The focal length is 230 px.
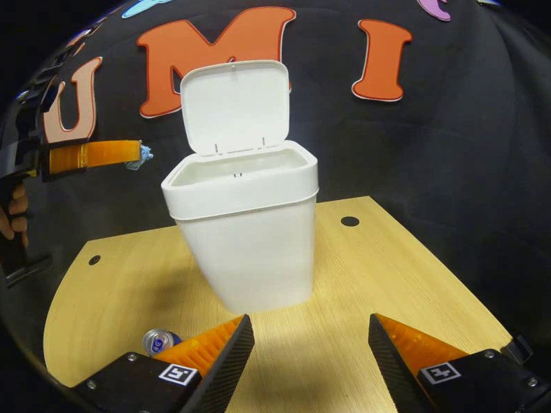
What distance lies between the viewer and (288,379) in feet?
0.792

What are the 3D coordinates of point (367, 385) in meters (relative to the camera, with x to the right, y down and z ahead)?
(0.122, 0.297, 0.206)

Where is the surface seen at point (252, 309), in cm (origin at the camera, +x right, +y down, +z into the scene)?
(-4.8, 21.2, 37.0)

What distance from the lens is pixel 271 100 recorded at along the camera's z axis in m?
0.378

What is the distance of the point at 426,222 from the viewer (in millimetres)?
659

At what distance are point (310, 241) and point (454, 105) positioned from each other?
2.087 feet

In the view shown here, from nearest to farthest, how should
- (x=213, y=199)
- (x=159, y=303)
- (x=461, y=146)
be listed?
1. (x=213, y=199)
2. (x=159, y=303)
3. (x=461, y=146)

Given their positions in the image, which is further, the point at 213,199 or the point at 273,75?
the point at 273,75

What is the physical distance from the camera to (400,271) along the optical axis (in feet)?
1.383

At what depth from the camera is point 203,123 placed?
38.1 centimetres

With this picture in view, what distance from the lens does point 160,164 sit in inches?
20.54

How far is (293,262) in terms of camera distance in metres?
0.324

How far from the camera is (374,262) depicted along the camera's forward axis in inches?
18.09

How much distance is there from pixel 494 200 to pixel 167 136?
970mm

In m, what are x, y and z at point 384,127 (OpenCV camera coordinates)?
(0.288, -0.257, 0.534)

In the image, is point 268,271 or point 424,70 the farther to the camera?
point 424,70

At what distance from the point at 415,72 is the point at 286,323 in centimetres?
75.6

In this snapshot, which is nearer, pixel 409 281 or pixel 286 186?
pixel 286 186

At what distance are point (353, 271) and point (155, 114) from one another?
607mm

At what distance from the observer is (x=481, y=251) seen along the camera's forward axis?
1.816ft

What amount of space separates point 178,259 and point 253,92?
0.474 meters

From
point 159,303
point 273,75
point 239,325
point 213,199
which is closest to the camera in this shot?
point 239,325

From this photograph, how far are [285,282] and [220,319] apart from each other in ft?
0.522
